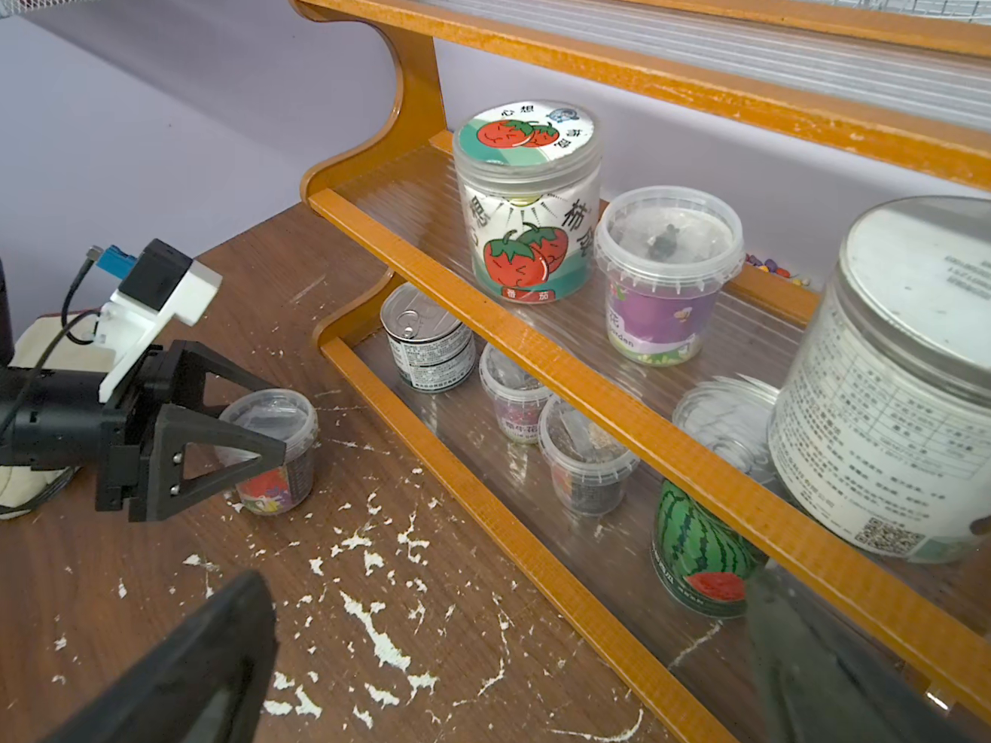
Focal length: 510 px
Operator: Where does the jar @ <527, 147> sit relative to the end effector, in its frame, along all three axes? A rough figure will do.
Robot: 1cm right, 4cm up, 21cm forward.
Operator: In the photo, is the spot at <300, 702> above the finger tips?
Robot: No.
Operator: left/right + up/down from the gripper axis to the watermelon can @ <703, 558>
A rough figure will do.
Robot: 10cm right, 14cm down.
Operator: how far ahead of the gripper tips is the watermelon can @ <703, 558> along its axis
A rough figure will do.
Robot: 13cm.
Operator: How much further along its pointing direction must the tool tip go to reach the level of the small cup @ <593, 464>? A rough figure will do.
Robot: 18cm.
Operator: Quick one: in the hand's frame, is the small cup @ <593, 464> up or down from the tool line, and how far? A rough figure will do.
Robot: 13cm down.
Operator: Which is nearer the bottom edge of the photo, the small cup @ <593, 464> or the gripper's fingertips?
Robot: The gripper's fingertips.
